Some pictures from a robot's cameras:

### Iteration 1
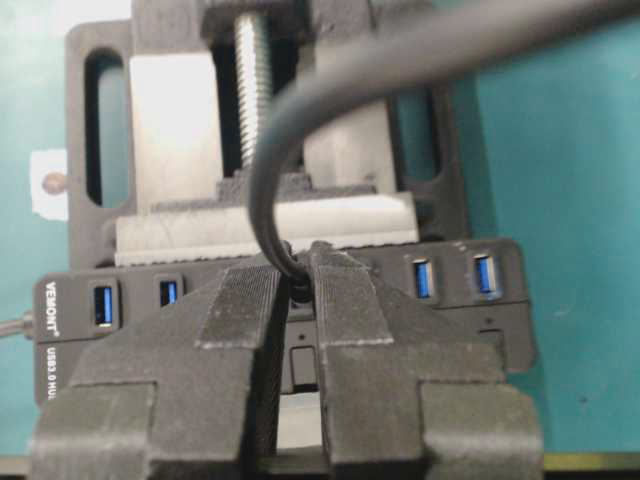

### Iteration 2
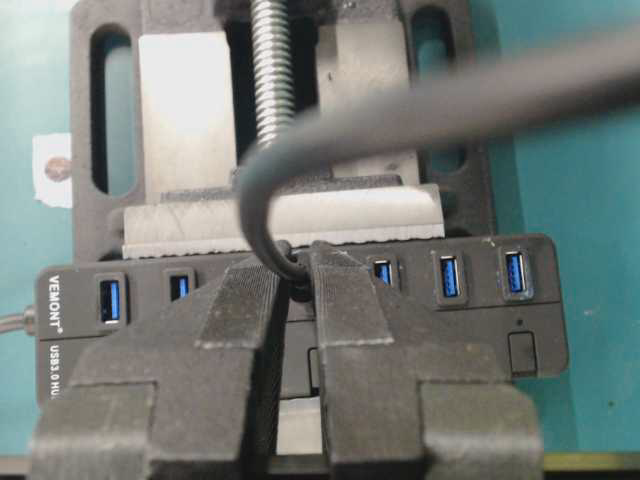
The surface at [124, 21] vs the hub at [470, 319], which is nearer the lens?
the hub at [470, 319]
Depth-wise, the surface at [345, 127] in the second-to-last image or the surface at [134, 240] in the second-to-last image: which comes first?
the surface at [134, 240] in the second-to-last image
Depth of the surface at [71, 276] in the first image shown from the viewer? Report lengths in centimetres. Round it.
21 centimeters
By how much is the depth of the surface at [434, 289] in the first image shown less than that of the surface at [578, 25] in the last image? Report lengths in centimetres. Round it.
6 centimeters
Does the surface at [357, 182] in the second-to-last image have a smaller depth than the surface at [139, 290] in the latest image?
no
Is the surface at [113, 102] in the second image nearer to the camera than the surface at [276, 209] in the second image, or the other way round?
the surface at [276, 209] in the second image
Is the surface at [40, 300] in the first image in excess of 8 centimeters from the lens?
yes
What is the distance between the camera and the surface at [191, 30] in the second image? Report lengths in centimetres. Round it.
24 centimeters
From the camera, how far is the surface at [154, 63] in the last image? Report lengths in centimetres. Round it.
24 centimeters
